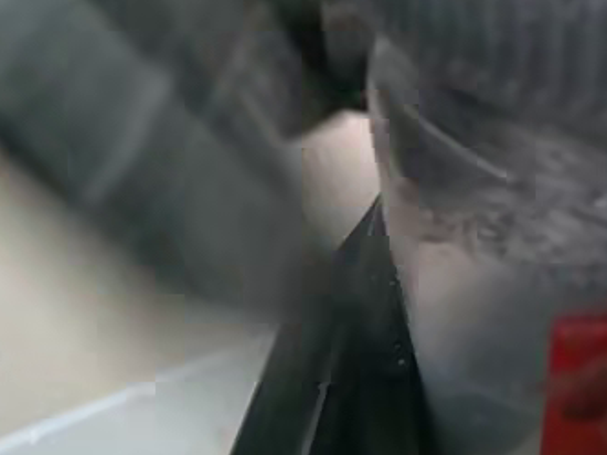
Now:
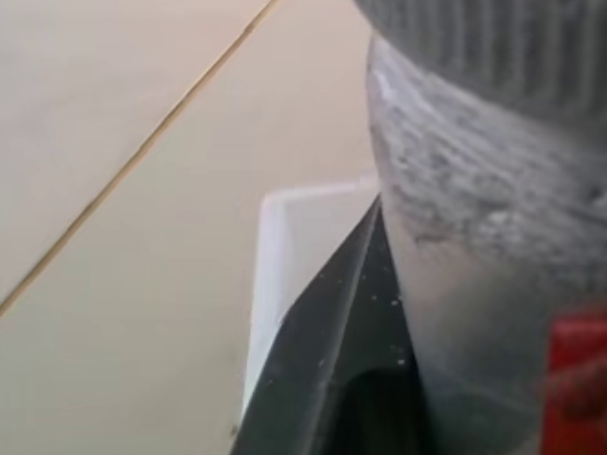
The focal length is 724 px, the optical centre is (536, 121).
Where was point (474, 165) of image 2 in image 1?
moved
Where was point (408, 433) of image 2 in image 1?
on the gripper
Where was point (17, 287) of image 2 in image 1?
out of view
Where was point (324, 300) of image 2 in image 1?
on the gripper
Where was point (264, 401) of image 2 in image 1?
on the gripper
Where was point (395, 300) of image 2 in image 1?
on the gripper
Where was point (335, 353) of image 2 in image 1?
on the gripper
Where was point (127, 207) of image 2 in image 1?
out of view
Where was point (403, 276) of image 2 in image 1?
on the gripper
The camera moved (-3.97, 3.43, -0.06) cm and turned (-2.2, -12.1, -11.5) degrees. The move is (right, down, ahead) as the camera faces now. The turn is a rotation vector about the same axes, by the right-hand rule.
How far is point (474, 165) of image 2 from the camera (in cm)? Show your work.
Match in image 1: it moved, so can't triangulate
Depth by eye ≈ 5.6 cm
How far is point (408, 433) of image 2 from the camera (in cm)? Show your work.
Match in image 1: it moves with the camera, so can't triangulate
Depth by eye ≈ 6.2 cm
